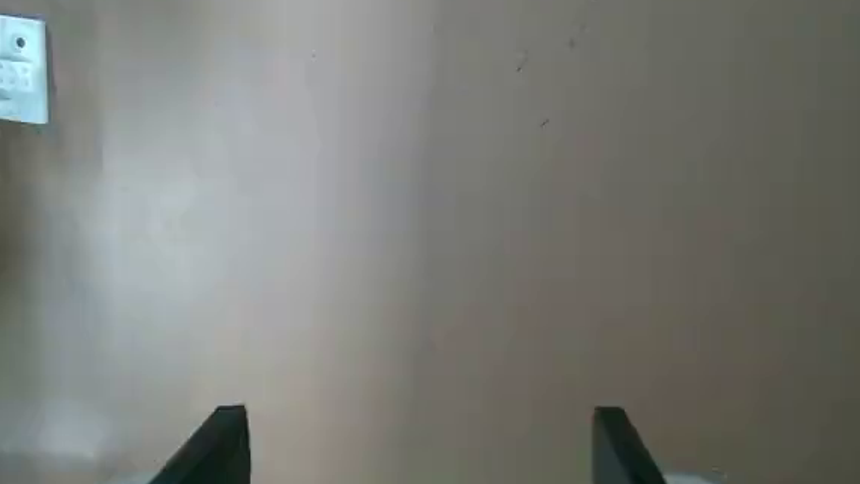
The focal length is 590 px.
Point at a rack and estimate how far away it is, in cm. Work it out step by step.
Location: (6, 88)
Opposite edges: (11, 15), (11, 121)
Apparent size = 121 - 15 = 106 px
Real size ~ 9.6 cm
Depth = focal length * real size / apparent size = 590 * 9.6 / 106 = 53.4 cm
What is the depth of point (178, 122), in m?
0.567
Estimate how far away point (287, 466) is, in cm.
64.4
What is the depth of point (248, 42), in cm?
54.7
